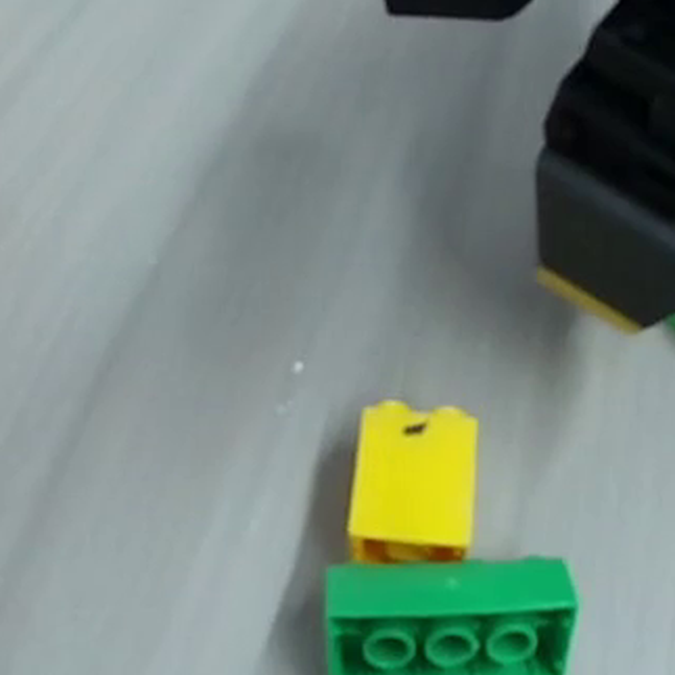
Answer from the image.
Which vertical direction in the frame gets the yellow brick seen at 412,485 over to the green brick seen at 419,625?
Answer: down
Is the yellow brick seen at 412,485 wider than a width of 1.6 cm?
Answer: Yes.
